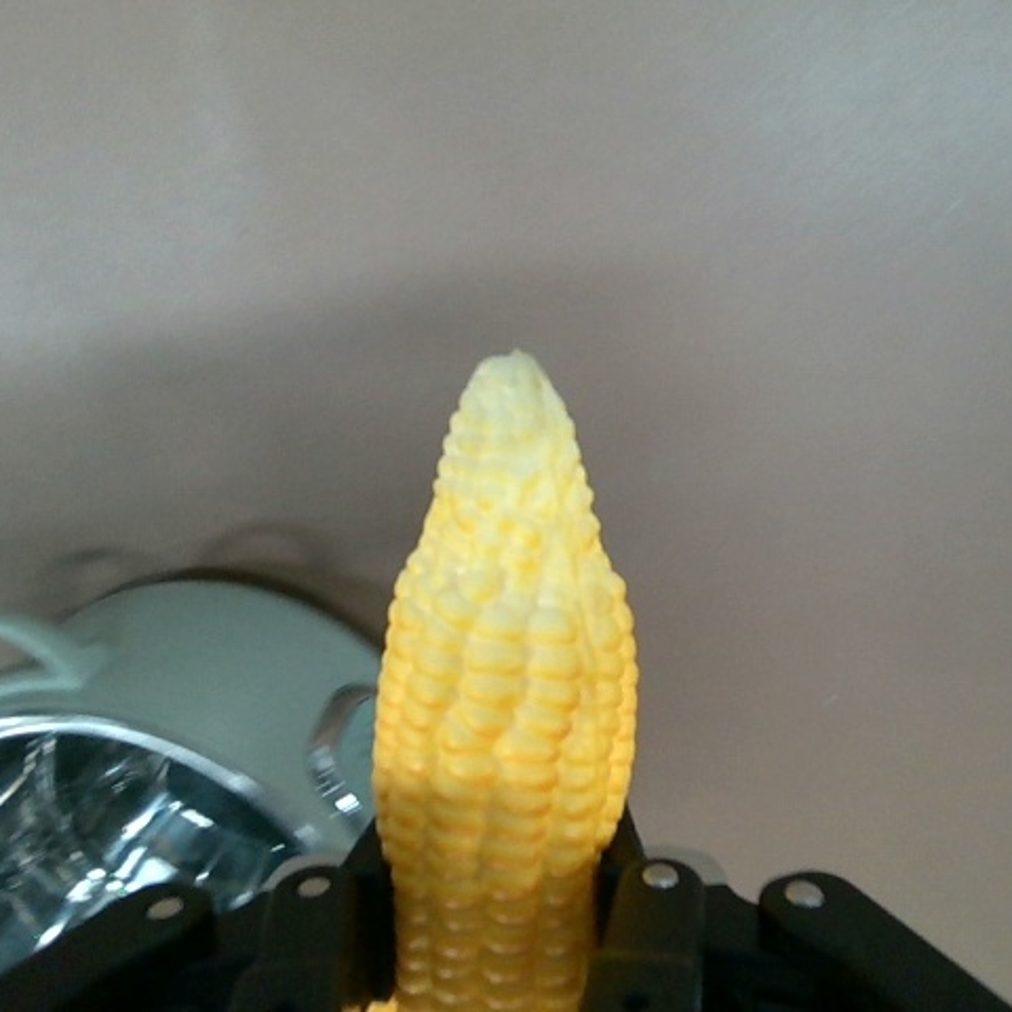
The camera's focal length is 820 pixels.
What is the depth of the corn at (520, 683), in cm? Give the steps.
Actual size ≈ 3.9 cm
Endpoints: (383, 678), (636, 688)
Size in pixels = √((636 − 383)² + (688 − 678)²) = 253 px
Depth = focal length × actual size / size in pixels = 820 × 3.9 / 253 = 12.6 cm
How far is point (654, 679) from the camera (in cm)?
42.9
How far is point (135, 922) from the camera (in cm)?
10.4
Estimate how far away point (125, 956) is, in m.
0.10
